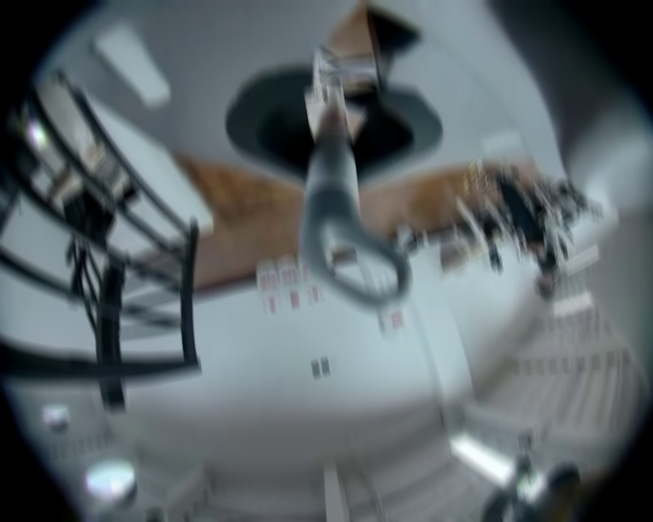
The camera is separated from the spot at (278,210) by 4 ft.
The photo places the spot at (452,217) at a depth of 7 ft.
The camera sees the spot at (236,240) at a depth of 4 ft.
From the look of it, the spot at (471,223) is 5 ft from the camera.
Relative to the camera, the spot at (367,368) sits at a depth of 5 ft.
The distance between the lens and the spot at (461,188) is 5 ft.
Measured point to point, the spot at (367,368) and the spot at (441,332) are 4 ft apart.
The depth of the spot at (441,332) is 5 ft.
